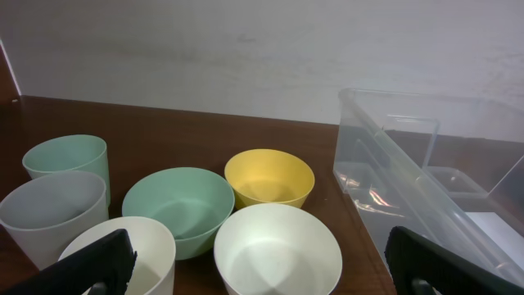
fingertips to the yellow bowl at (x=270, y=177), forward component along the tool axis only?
27.7 cm
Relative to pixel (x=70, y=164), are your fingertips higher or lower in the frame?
lower
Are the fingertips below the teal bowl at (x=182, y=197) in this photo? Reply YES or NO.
YES
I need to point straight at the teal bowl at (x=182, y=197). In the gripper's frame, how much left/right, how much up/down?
left by 10.4 cm, down by 13.8 cm
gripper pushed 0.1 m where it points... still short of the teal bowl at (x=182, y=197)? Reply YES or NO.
YES
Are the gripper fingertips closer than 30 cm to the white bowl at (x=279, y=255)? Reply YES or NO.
YES
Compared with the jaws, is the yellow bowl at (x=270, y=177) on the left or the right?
right
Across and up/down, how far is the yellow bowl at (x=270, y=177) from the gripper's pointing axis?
right by 1.2 cm, down by 14.8 cm
